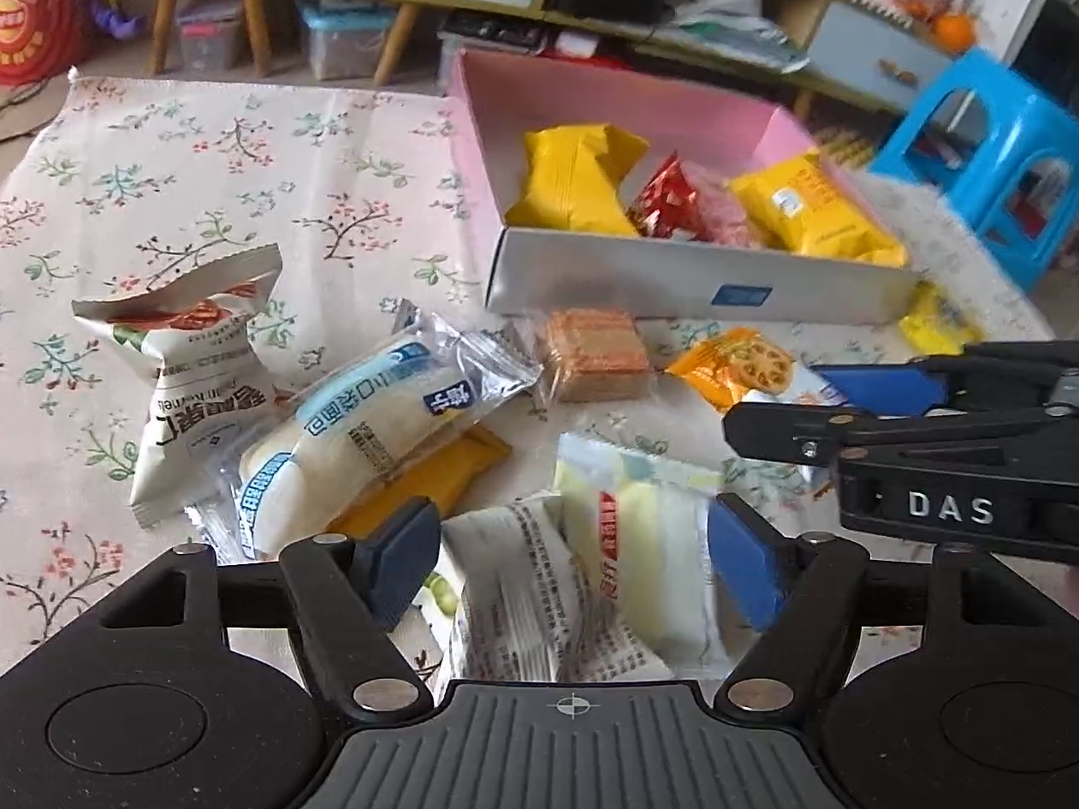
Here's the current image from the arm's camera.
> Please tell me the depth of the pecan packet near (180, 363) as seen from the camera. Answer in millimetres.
164
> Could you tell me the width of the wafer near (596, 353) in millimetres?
42
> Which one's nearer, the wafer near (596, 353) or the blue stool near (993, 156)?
wafer
